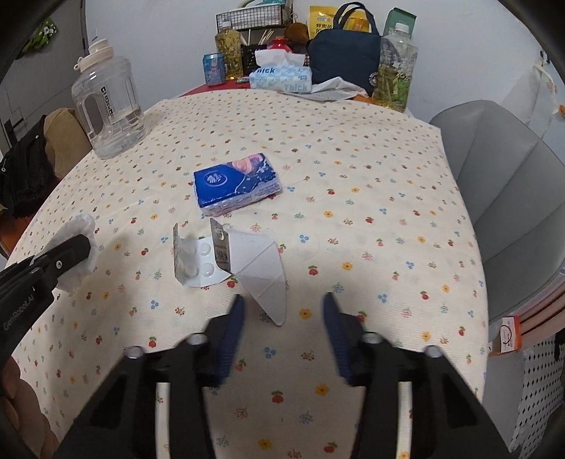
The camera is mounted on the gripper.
**I'd like the distance from the camera to the blue tissue packet at pixel (236, 187). Answer in a sentence.**
Relative to the camera, the blue tissue packet at pixel (236, 187) sits at a depth of 0.176 m.

**Camera distance of the empty pill blister pack at pixel (197, 257)? Answer in a sentence.**
The camera sees the empty pill blister pack at pixel (197, 257) at a depth of 0.156 m.

**If I'm looking through this camera, how far away is the tissue box at pixel (280, 77)? Answer in a sentence.**
Seen from the camera, the tissue box at pixel (280, 77) lies at a depth of 0.375 m.

**What's the difference between how far point (176, 242) is and how far point (277, 386) is from the camera? Answer in a sentence.**
With point (277, 386) set to zero depth, point (176, 242) sits at 0.048 m.

**depth of point (308, 325)
Answer in a sentence.**
The camera is separated from point (308, 325) by 0.128 m.

**Nearer to camera: point (234, 101), or point (204, 136)? Answer in a sentence.**
When point (234, 101) and point (204, 136) are compared by distance to the camera, the closer is point (204, 136).

**the depth at point (242, 164)? Answer in a sentence.**
Point (242, 164) lies at roughly 0.198 m from the camera.

**I'd like the distance from the camera to point (285, 248). Answer in a sentence.**
The distance from the camera to point (285, 248) is 0.162 m.

